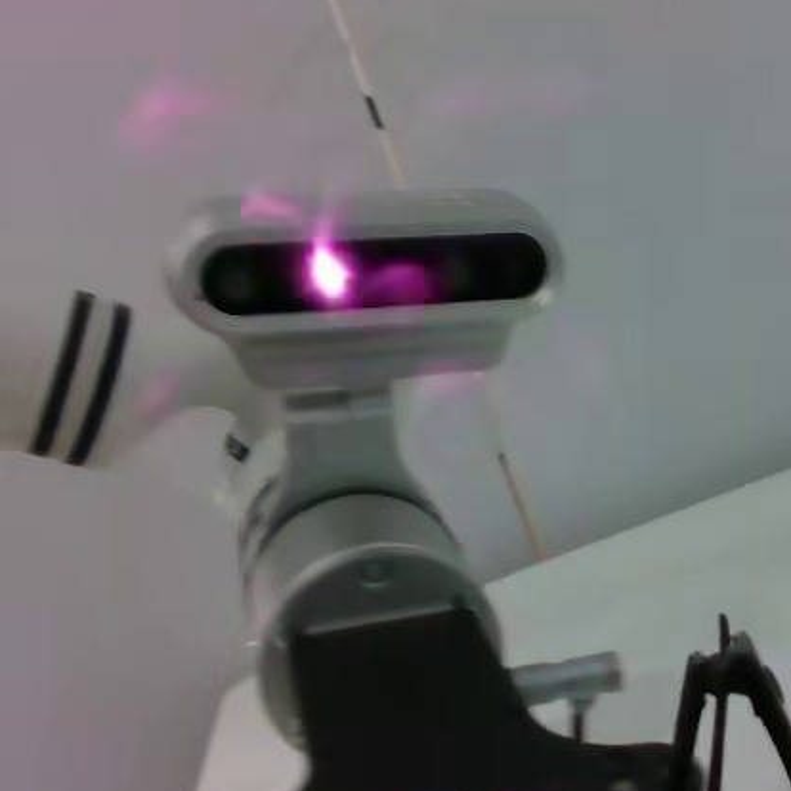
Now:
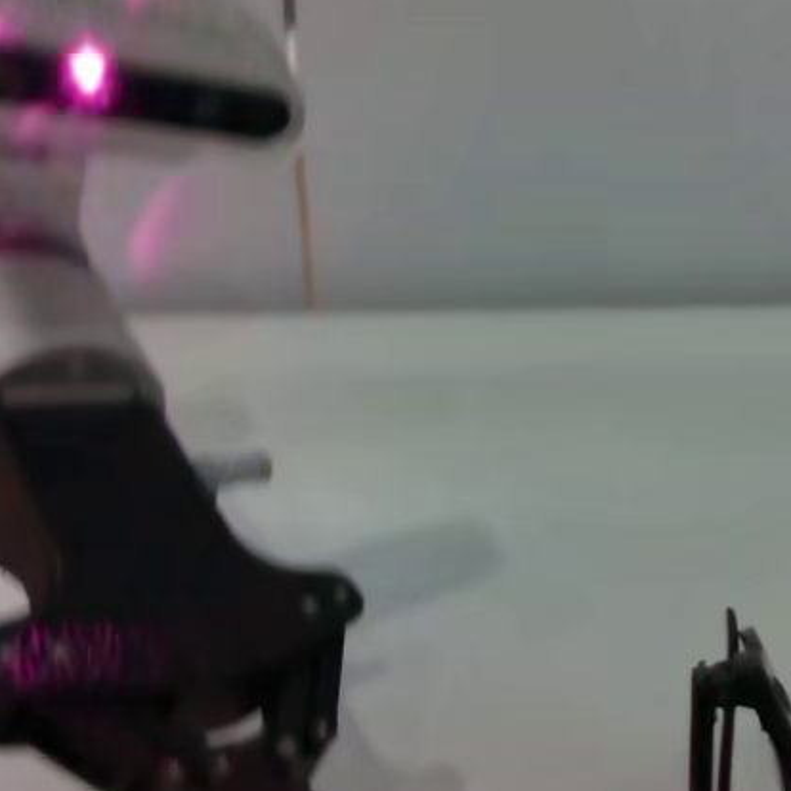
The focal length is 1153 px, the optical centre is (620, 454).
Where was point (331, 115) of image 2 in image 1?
[509, 395]
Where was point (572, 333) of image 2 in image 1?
[764, 500]
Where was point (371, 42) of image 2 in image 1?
[522, 327]
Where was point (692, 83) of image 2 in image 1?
[790, 257]
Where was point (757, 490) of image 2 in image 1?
out of view
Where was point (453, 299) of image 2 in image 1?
[653, 509]
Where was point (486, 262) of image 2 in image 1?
[670, 468]
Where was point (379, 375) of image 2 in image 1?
[614, 590]
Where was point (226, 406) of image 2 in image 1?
[501, 655]
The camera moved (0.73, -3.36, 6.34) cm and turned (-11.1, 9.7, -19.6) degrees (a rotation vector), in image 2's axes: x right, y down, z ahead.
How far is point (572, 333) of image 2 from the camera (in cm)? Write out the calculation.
In image 1: (764, 500)
Lens distortion: small
With the camera's turn undone = (764, 500) rotated by (11.1, -9.7, 19.6) degrees = (586, 292)
Parallax in y = 292 - 333 = -41 px
Pixels from centre = 292 - 454 = -162 px
Depth = (focal length × move down - pixels from centre × move ahead) / parallax = (1153 × (-3.36) - (-162) × 6.34) / (-41) = (-3874.08 - (-1027.08)) / (-41) = -2847 / (-41) = 69.4 cm
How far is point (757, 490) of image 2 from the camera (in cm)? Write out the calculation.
In image 1: out of view, so can't triangulate
Depth ≈ 56.3 cm
